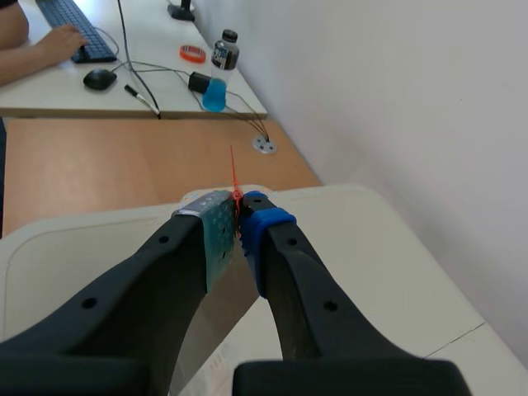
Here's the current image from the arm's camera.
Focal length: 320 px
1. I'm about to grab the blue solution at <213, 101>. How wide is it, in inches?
2.4 in.
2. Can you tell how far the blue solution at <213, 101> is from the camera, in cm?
93.8 cm.
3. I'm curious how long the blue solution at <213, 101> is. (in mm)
92 mm.
